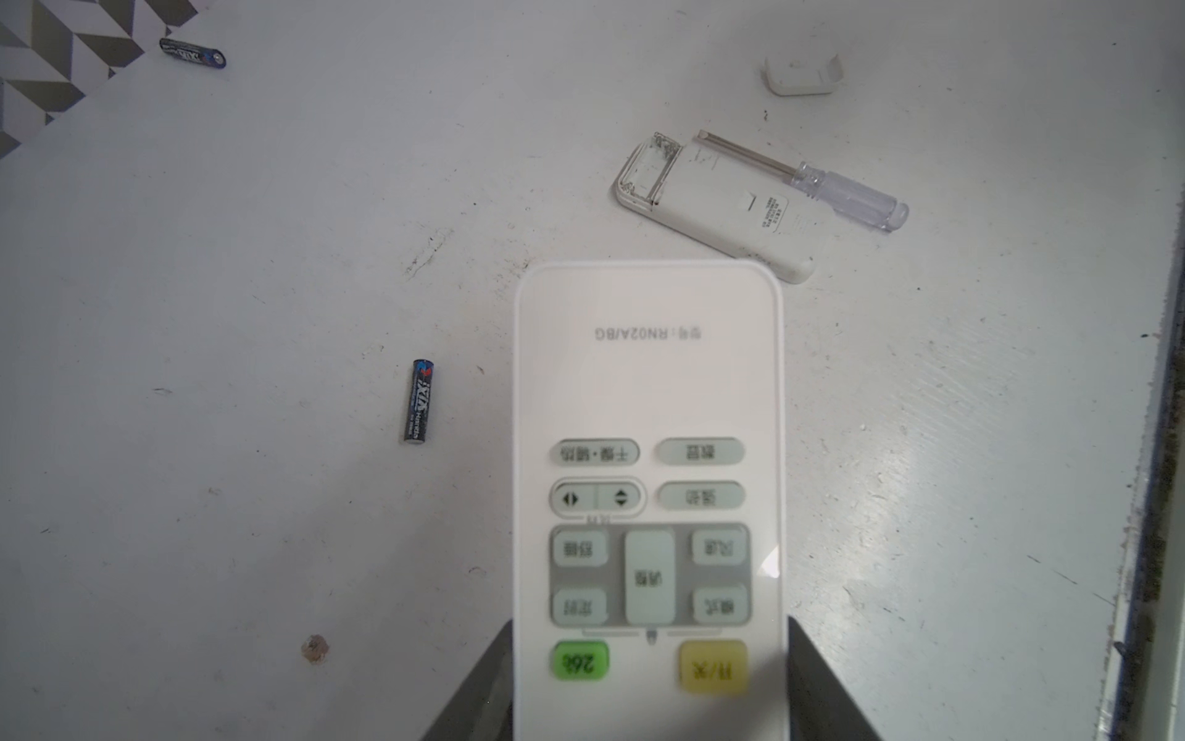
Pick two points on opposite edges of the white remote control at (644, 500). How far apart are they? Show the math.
Actual size ≈ 5.0 cm
Edges: (515, 500), (782, 500)
Size in pixels = 782 − 515 = 267 px
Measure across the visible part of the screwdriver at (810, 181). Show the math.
Actual size ≈ 14.3 cm
Edges: (698, 134), (904, 221)
Size in pixels = √((904 − 698)² + (221 − 134)²) = 224 px
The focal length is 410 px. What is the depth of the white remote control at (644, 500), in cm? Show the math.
Distance = focal length × actual size ÷ size in pixels = 410 × 5.0 ÷ 267 = 7.7 cm
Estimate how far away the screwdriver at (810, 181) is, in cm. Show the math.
Distance = focal length × actual size ÷ size in pixels = 410 × 14.3 ÷ 224 = 26.2 cm
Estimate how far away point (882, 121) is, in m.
0.30
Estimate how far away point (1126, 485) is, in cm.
22.0
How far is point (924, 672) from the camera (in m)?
0.19
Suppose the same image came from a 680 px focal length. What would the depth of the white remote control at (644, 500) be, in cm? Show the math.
Distance = focal length × actual size ÷ size in pixels = 680 × 5.0 ÷ 267 = 12.7 cm
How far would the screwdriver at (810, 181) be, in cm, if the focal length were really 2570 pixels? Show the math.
Distance = focal length × actual size ÷ size in pixels = 2570 × 14.3 ÷ 224 = 164.1 cm
